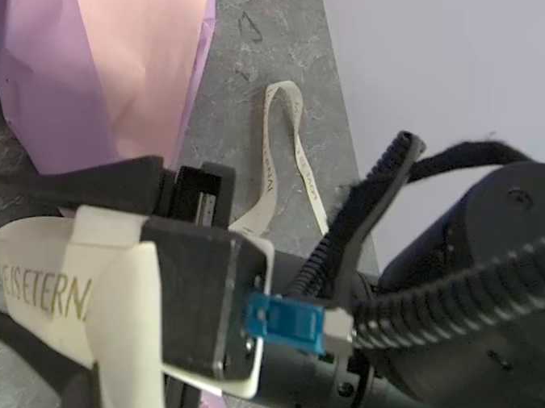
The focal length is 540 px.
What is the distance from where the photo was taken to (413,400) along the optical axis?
0.23 m

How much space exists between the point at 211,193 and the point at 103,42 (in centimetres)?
14.4

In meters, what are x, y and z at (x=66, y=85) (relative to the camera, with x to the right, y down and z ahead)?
(-0.114, -0.061, 0.290)

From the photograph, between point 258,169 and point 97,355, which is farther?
point 258,169

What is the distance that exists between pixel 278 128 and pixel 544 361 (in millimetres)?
491

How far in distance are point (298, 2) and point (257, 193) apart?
29.7cm

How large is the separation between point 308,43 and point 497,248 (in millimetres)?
619

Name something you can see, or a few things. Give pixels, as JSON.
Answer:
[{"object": "cream ribbon", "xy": [60, 294]}]

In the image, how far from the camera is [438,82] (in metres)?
0.85

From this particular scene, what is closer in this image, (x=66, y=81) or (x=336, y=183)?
(x=66, y=81)

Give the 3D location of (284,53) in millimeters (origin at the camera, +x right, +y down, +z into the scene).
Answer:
(13, -172, 688)

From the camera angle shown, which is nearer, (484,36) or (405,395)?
(405,395)

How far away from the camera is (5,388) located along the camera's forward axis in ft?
0.99

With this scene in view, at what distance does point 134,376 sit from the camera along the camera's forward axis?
8.7 cm

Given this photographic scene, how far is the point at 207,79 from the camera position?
1.729ft

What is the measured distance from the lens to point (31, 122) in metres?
0.29

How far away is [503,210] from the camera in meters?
0.18

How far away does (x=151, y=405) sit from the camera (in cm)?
8.7
